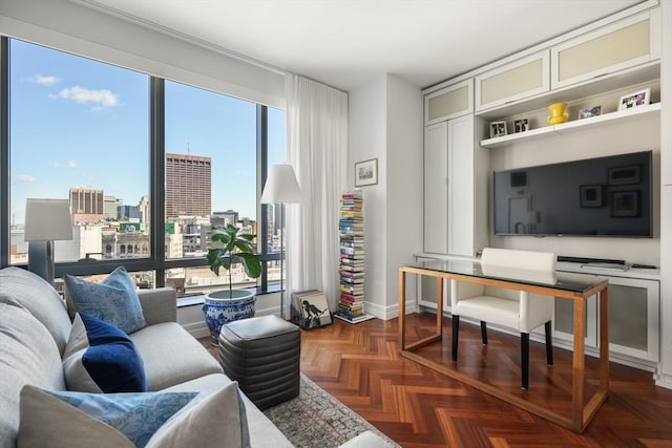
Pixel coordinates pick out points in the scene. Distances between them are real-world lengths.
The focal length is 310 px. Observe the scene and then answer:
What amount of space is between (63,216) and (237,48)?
2.08m

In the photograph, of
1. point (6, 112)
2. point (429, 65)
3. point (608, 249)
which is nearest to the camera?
point (6, 112)

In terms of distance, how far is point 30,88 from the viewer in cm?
234

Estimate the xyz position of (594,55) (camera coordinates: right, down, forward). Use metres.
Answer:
(2.09, -1.37, 2.54)

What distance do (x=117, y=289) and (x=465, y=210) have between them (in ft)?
10.3

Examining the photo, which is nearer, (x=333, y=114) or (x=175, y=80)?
(x=175, y=80)

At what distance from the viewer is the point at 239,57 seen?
3.12 m

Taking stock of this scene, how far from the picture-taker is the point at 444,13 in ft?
8.12

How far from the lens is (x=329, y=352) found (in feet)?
8.71

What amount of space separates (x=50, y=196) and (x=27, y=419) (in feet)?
8.15

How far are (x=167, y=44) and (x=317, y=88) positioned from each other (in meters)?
1.54

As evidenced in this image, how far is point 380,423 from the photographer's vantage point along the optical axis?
1728mm

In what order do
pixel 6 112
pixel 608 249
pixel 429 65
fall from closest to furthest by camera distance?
pixel 6 112 → pixel 608 249 → pixel 429 65

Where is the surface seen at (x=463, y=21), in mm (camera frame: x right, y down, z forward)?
(1045, -1661, 2576)

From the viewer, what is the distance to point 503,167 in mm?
3422

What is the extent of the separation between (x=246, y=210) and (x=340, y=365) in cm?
188

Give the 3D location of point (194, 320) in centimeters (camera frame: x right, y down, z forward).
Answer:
(-134, 92, 299)

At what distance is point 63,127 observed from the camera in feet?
8.09

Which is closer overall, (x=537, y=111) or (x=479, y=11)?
(x=479, y=11)

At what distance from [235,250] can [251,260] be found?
0.67 meters

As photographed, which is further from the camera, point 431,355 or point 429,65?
point 429,65

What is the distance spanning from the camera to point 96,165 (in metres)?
2.59

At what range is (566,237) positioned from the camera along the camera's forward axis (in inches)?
116
